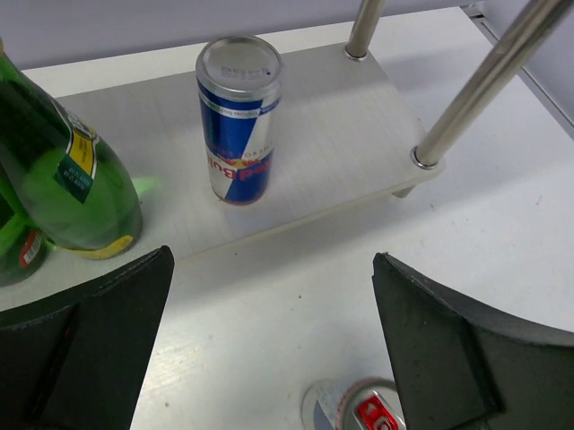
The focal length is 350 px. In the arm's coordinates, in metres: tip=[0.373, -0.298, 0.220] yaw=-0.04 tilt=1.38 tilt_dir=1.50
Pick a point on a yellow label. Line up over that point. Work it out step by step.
Yellow label: at (117, 246)
Going straight down, the gripper lands at: (245, 337)
Error right in the picture ≈ -0.102 m
Error up in the picture ≈ 0.046 m
Picture right, in the arm's axes = (cos(yaw), sin(yaw)) = (cos(-0.04), sin(-0.04)) = (0.999, -0.040)
Picture up, in the arm's axes = (-sin(yaw), cos(yaw)) = (0.040, 0.999)
Move = error right × picture right + error up × picture up = -0.102 × (0.999, -0.040) + 0.046 × (0.040, 0.999) = (-0.100, 0.050) m
Target = tip + move = (0.373, -0.298) + (-0.100, 0.050) = (0.273, -0.248) m
Distance to move = √((-0.100)² + 0.050²) = 0.112 m
Lined up already (within 0.02 m)? 0.112 ≥ 0.02, so no
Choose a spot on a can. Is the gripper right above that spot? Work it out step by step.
Can: at (238, 67)
Going straight down, the gripper lands at: (245, 337)
Error right in the picture ≈ -0.023 m
Error up in the picture ≈ 0.113 m
Picture right, in the arm's axes = (cos(yaw), sin(yaw)) = (cos(-0.04), sin(-0.04)) = (0.999, -0.040)
Picture up, in the arm's axes = (-sin(yaw), cos(yaw)) = (0.040, 0.999)
Move = error right × picture right + error up × picture up = -0.023 × (0.999, -0.040) + 0.113 × (0.040, 0.999) = (-0.018, 0.114) m
Target = tip + move = (0.373, -0.298) + (-0.018, 0.114) = (0.355, -0.184) m
Distance to move = √((-0.018)² + 0.114²) = 0.115 m
Lined up (within 0.02 m)? 0.115 ≥ 0.02, so no
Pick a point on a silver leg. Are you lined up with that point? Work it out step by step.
Silver leg: at (539, 18)
Going straight down, the gripper lands at: (245, 337)
Error right in the picture ≈ 0.159 m
Error up in the picture ≈ 0.157 m
Picture right, in the arm's axes = (cos(yaw), sin(yaw)) = (cos(-0.04), sin(-0.04)) = (0.999, -0.040)
Picture up, in the arm's axes = (-sin(yaw), cos(yaw)) = (0.040, 0.999)
Move = error right × picture right + error up × picture up = 0.159 × (0.999, -0.040) + 0.157 × (0.040, 0.999) = (0.165, 0.150) m
Target = tip + move = (0.373, -0.298) + (0.165, 0.150) = (0.538, -0.148) m
Distance to move = √(0.165² + 0.150²) = 0.223 m
Lined up (within 0.02 m)? 0.223 ≥ 0.02, so no
